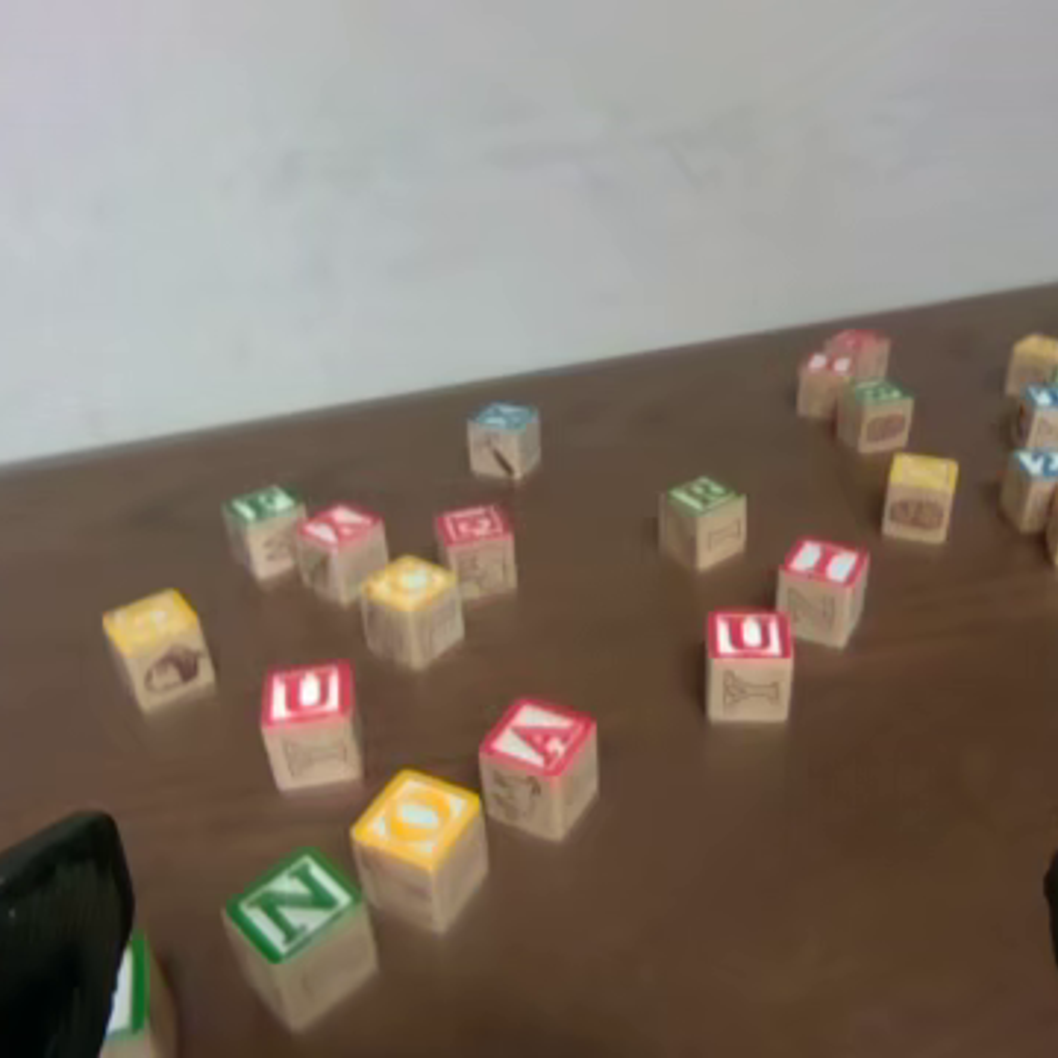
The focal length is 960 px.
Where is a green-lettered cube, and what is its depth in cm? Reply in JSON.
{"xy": [295, 921], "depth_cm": 25.3}
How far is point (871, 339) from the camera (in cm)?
59.8
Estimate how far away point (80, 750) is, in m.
0.35
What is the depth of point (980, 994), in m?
0.26
